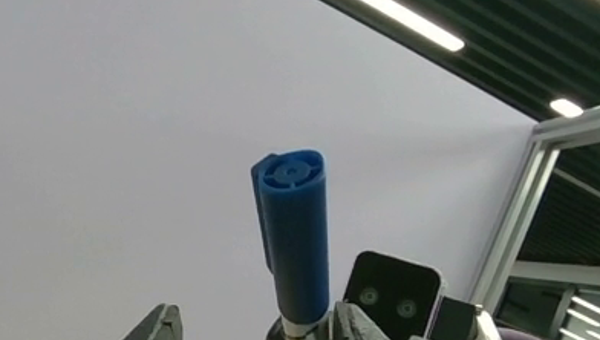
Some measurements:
distance from camera to the spot at (545,222)? I need it in inches. Format: JSON Answer: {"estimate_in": 185.8}
How far does the camera sit from the spot at (369,54)? I need it in inches. Format: JSON Answer: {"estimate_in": 34.3}
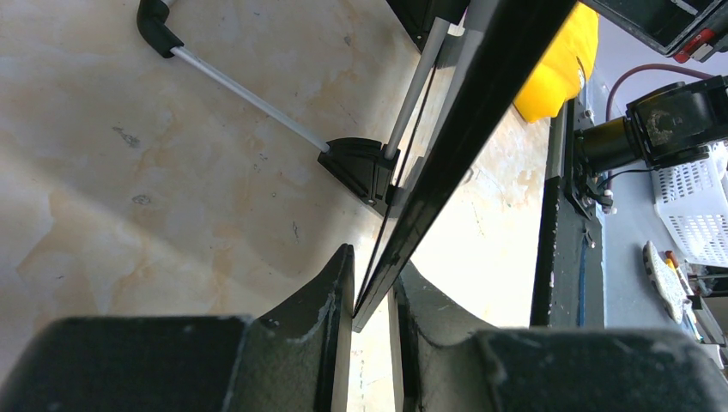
distance from camera to the spot at (131,212)? I need it in inches. Format: JSON Answer: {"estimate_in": 5.5}
How far does the camera sit from the spot at (674,99)? I need it in inches. Format: JSON Answer: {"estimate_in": 15.5}
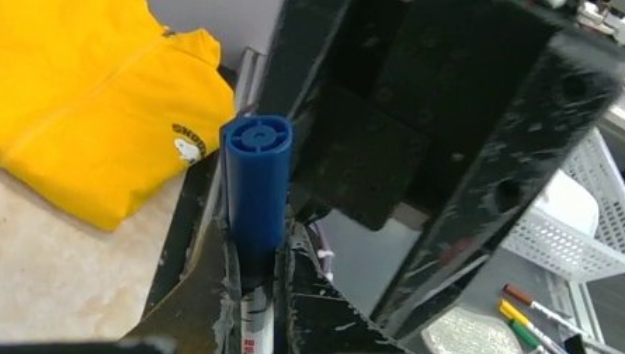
distance from camera to the spot at (231,69)? I need it in inches. Format: JSON Answer: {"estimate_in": 32.3}
How far does the camera sit from the spot at (99,35)? I need it in inches. Format: JSON Answer: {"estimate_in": 24.7}
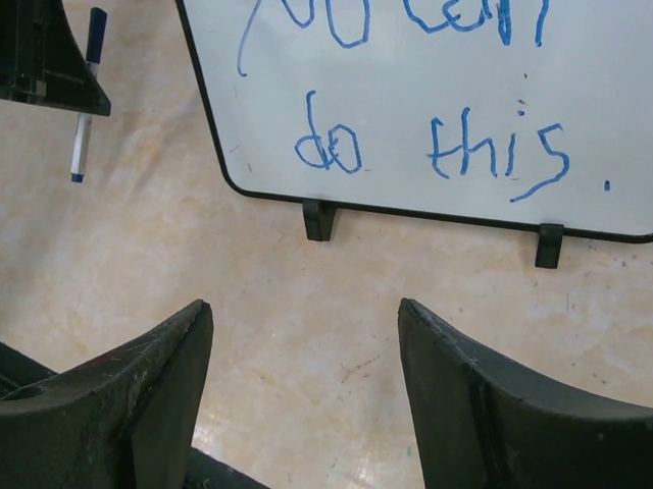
distance from camera to the spot at (165,366)? I need it in inches. Format: JSON Answer: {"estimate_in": 3.8}
How far does the camera sit from the spot at (234,345)? I need it in inches. Format: JSON Answer: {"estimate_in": 13.2}
